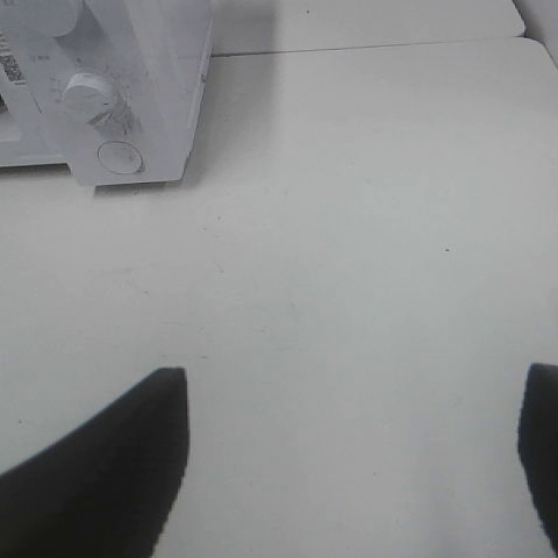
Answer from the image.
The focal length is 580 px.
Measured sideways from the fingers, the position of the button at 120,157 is 19.1 centimeters left.
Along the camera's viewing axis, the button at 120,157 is 49.9 centimeters out.
